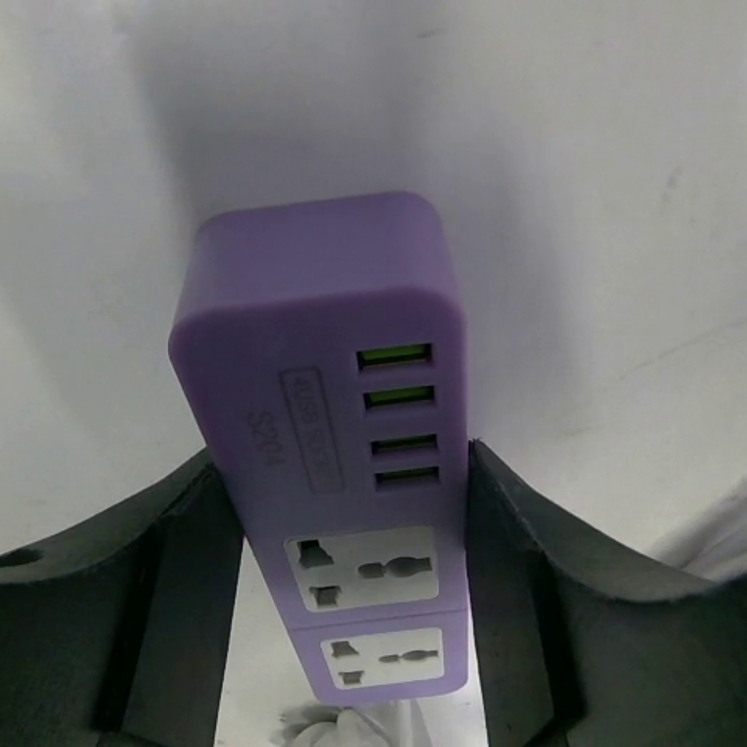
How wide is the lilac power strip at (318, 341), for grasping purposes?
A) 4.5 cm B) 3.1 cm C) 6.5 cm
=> A
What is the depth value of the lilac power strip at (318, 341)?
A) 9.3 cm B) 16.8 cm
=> A
